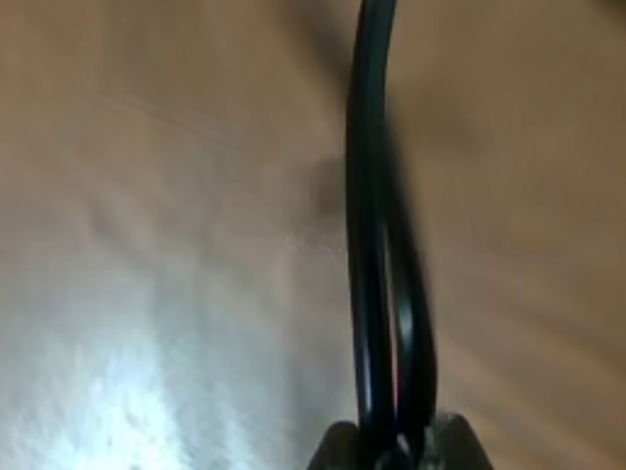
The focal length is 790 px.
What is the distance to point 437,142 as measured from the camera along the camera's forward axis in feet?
0.95

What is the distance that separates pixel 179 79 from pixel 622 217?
173mm

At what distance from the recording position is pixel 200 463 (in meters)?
0.31

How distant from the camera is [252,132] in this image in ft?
0.98

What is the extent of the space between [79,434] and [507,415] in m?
0.17

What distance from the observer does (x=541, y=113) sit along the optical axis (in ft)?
0.92

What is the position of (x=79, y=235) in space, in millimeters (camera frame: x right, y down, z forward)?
(-89, 0, 313)

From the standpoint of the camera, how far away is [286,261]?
0.986ft

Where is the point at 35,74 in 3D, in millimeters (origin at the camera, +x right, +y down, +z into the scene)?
(-106, -62, 313)

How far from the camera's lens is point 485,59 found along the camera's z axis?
11.16 inches

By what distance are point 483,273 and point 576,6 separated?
0.338ft

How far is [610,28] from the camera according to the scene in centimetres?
27.5

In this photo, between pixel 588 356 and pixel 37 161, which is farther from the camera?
pixel 37 161

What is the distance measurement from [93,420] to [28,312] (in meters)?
0.05

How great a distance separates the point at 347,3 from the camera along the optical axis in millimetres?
291

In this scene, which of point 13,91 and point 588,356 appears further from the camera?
point 13,91

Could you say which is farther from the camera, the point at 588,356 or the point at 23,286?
the point at 23,286

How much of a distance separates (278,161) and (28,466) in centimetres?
15.6

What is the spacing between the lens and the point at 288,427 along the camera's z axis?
0.998 ft

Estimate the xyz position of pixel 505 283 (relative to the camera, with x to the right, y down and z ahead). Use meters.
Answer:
(0.071, 0.018, 0.287)

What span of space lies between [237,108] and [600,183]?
0.450 feet
